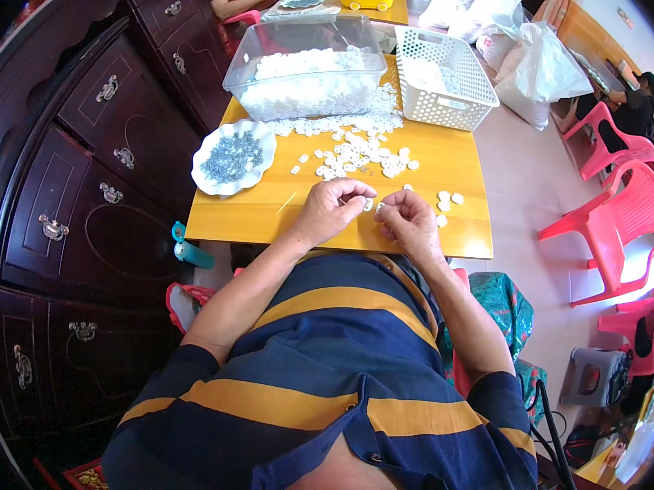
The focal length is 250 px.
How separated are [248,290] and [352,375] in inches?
7.49

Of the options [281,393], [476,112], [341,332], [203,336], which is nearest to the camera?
[281,393]

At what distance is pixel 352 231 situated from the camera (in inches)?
16.90

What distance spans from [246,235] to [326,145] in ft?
0.767

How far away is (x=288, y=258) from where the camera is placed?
346 millimetres

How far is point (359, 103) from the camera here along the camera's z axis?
0.448 m

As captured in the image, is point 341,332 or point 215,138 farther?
point 215,138

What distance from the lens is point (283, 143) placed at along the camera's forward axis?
1.605 feet

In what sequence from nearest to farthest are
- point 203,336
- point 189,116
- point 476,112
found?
1. point 203,336
2. point 476,112
3. point 189,116

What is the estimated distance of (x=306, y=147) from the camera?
48.0cm

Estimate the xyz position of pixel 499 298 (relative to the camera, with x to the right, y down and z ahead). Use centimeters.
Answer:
(49.5, 15.4, 59.0)

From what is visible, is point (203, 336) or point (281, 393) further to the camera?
point (203, 336)

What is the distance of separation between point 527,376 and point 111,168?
130.8 centimetres

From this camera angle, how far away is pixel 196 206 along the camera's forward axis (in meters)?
0.461

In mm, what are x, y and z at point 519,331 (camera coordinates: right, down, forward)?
(562, 254, 546)

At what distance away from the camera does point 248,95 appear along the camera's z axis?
0.438 meters

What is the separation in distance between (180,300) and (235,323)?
572 millimetres

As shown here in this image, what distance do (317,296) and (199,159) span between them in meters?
0.390

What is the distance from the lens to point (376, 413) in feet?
0.593

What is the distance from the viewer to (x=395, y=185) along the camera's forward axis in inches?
17.36

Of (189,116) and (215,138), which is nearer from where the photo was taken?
(215,138)

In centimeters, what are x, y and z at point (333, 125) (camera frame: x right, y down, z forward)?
(1.3, -24.9, 48.6)

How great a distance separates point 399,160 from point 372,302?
28.4 centimetres
